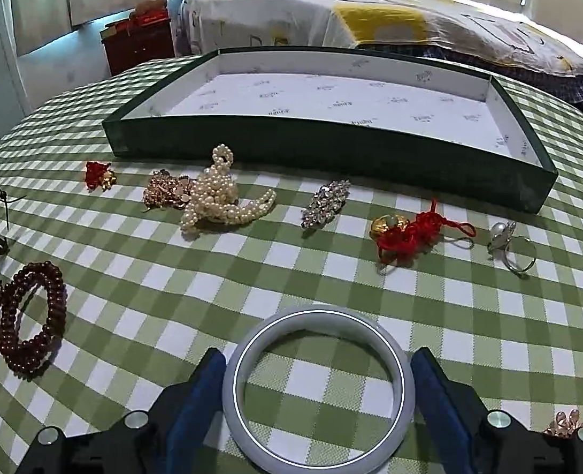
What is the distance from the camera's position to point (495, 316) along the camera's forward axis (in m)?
0.127

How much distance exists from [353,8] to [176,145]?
20.38 inches

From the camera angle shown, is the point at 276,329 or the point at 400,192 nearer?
the point at 276,329

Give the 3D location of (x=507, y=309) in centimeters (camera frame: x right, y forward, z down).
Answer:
(10.2, 12.9, 3.3)

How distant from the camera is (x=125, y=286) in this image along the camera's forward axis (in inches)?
6.04

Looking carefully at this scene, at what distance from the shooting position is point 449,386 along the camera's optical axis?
0.261 feet

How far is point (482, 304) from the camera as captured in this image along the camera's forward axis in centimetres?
13.3

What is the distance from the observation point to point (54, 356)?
124 millimetres

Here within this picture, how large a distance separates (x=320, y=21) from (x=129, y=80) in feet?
1.214

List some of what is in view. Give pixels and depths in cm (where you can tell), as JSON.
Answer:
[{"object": "ring", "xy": [513, 247]}, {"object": "gold brooch", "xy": [569, 421], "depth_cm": 8.3}, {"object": "dark red bead bracelet", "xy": [29, 325]}]

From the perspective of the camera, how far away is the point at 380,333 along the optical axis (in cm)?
12.1

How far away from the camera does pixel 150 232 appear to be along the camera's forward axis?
0.594 feet

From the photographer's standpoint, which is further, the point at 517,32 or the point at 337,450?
the point at 517,32

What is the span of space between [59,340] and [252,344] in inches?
4.13

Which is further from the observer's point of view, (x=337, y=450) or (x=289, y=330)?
(x=289, y=330)

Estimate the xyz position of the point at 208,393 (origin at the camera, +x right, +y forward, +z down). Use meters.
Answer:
(-0.027, 0.094, 0.049)

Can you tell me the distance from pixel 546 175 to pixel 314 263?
0.151 meters

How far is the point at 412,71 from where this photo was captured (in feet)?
1.051
